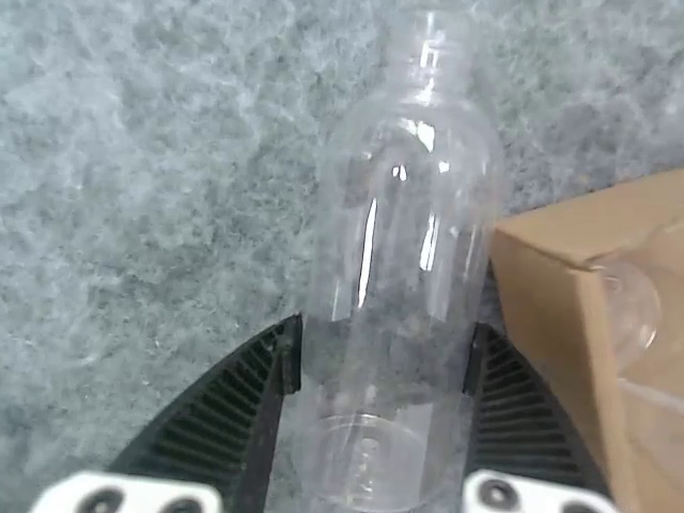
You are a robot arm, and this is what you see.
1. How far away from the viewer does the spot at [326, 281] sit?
5.2 in
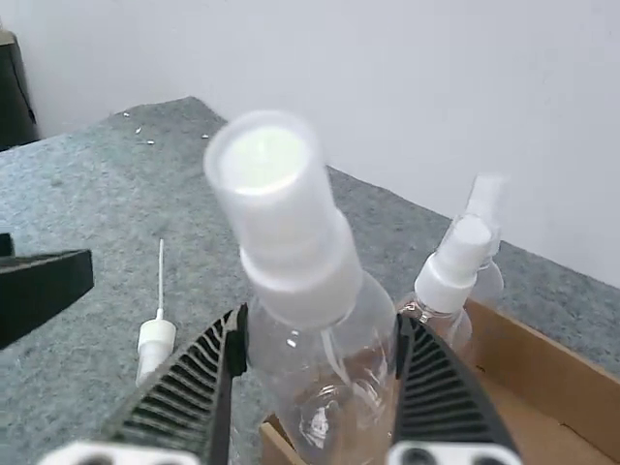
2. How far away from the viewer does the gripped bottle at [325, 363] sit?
4.0 in
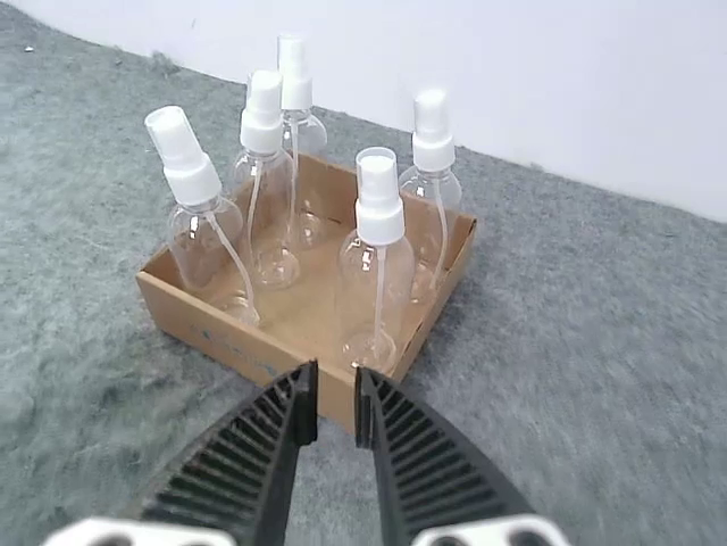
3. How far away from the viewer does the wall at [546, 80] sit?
17.2 in
